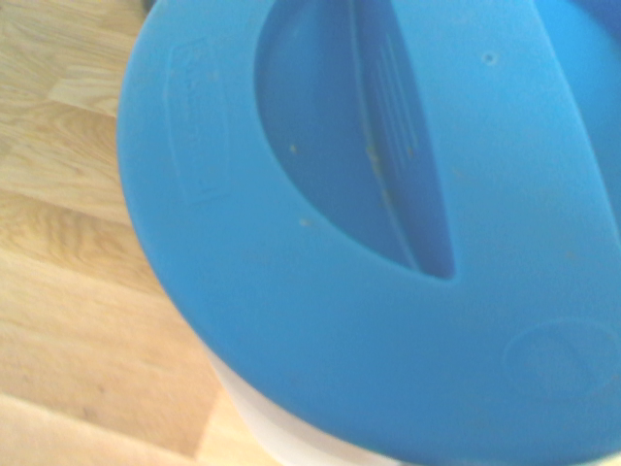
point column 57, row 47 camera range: 22.7 inches
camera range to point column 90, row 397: 16.2 inches
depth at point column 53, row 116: 21.0 inches
